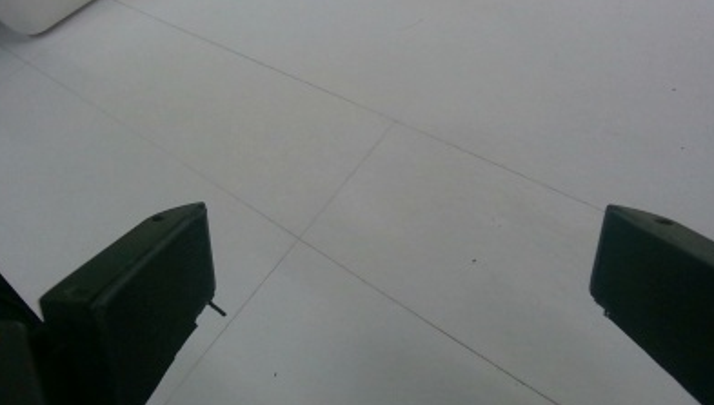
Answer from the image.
<question>does the surface at 126,293 exceed 50 mm in distance from the camera
A: Yes B: No</question>
<answer>A</answer>
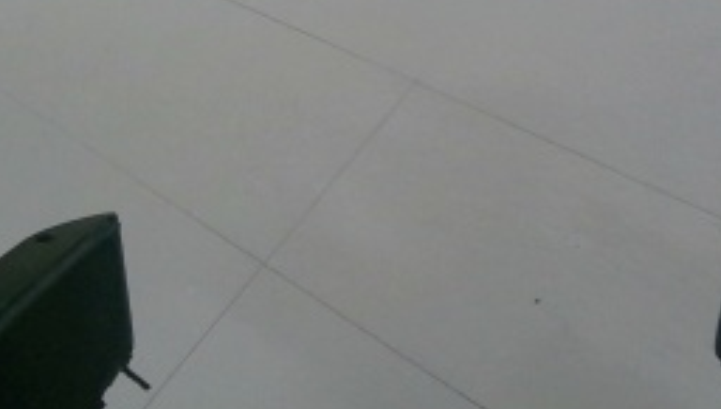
<question>does the surface at 308,150 exceed 100 mm in distance from the camera
A: Yes B: No</question>
<answer>A</answer>
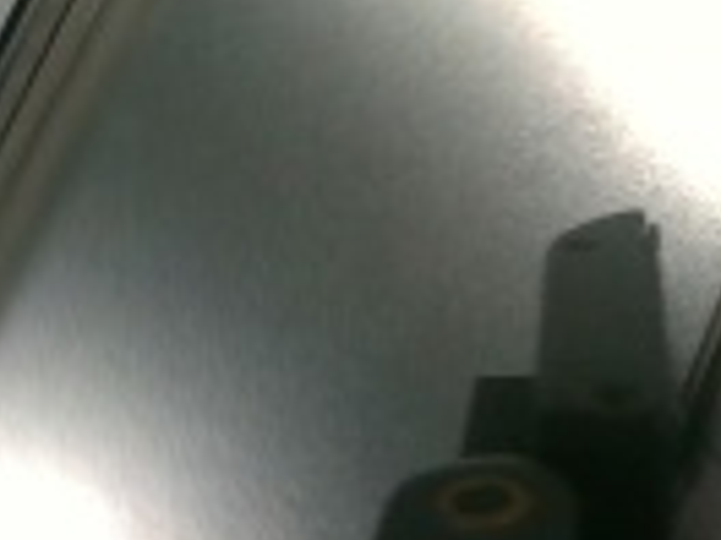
<question>does the surface at 417,368 exceed 200 mm in distance from the camera
A: No B: Yes</question>
<answer>A</answer>
